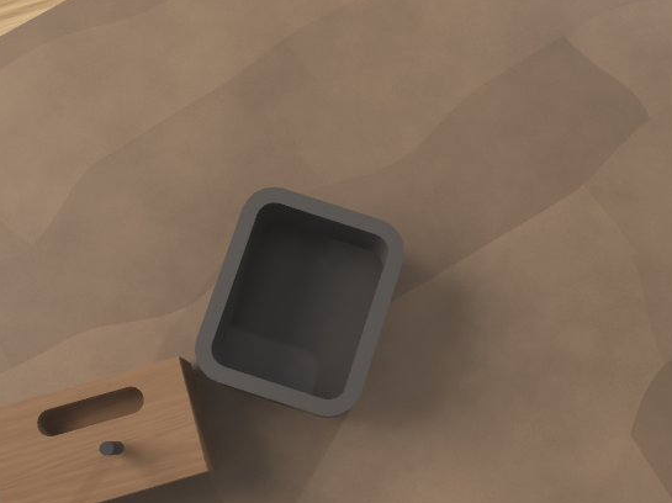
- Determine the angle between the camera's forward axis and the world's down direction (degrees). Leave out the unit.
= 10
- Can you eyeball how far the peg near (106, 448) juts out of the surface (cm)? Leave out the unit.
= 2.4
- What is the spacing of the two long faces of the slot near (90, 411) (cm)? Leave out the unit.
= 1.1
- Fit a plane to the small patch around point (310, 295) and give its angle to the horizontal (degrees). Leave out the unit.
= 0
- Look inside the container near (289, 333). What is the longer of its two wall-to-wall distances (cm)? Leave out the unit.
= 7.3
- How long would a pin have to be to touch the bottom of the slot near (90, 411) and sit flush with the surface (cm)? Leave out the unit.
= 1.4
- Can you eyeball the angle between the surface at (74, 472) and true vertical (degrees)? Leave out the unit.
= 90
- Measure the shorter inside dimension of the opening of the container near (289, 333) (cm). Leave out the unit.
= 5.9
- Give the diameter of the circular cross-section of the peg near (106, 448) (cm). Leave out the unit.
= 0.6
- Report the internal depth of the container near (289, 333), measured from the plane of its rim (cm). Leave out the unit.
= 4.2
